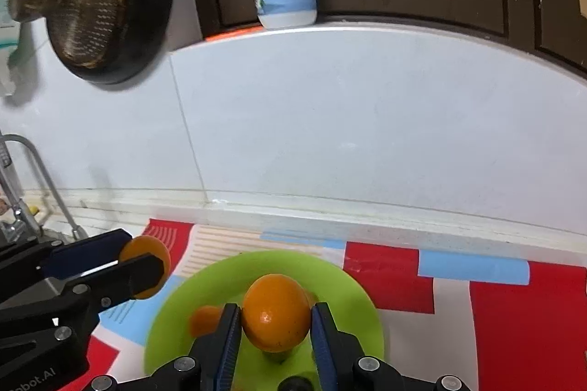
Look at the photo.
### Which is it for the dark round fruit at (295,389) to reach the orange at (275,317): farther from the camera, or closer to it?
Closer

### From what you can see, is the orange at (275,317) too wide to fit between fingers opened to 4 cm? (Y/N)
N

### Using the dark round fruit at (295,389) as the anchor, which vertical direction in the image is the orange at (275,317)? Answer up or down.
Up

